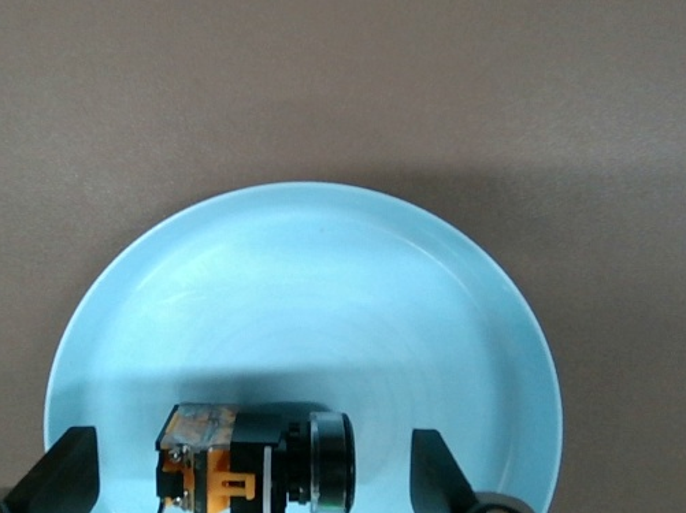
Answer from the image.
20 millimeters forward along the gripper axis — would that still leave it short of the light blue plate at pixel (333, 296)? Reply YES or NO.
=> YES
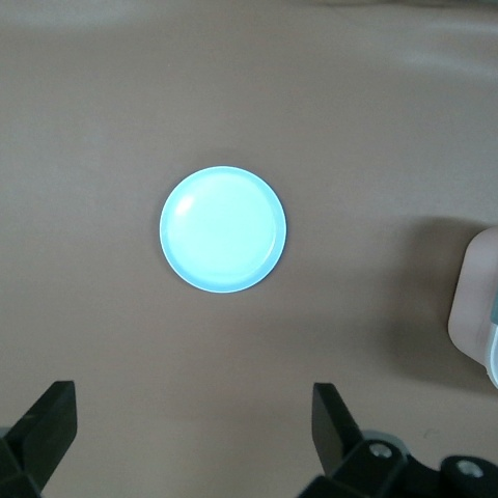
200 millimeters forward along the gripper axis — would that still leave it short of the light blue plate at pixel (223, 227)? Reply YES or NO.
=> YES
